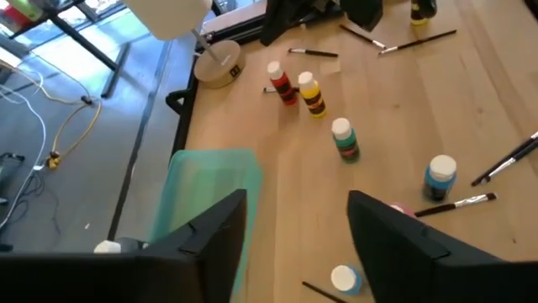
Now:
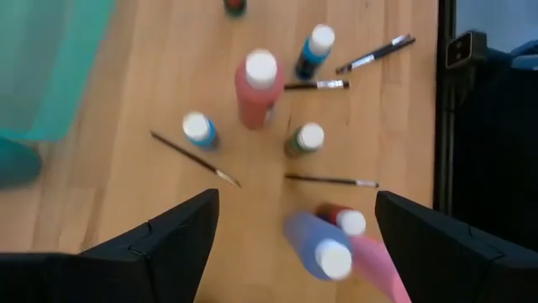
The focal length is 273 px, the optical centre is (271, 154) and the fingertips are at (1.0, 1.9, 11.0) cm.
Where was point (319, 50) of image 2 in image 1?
[442, 177]
